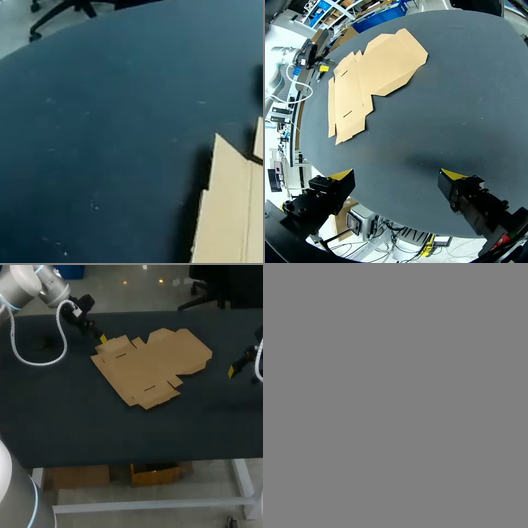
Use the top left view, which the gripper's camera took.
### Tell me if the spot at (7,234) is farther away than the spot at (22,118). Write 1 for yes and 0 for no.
0

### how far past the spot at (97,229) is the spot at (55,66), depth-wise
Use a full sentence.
Relative to the camera, the spot at (55,66) is deeper than the spot at (97,229) by 67 millimetres.

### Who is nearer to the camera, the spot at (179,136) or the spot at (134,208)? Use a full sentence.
Looking at the spot at (179,136) and the spot at (134,208), what sits nearer the lens is the spot at (134,208).

